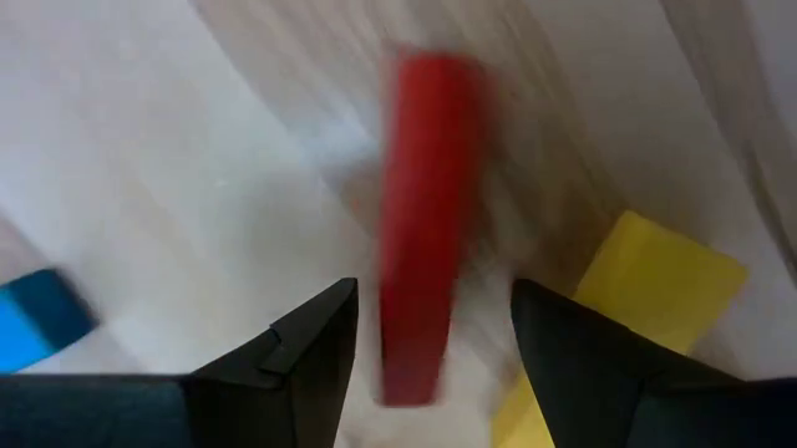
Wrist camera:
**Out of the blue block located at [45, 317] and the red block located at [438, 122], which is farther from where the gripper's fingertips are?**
the blue block

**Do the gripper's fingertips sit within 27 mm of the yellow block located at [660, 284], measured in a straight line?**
no

